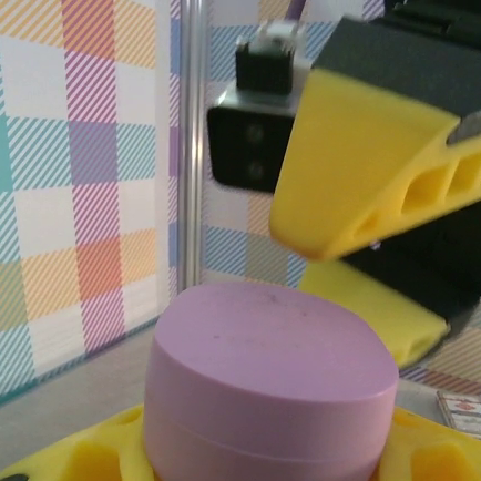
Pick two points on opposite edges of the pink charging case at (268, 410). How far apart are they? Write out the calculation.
Real size ≈ 3.6 cm
Endpoints: (146, 389), (388, 432)
Apparent size = √((388 − 146)² + (432 − 389)²) = 246 px
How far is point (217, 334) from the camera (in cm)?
6.5
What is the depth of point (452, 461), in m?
0.07
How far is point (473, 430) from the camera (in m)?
0.51
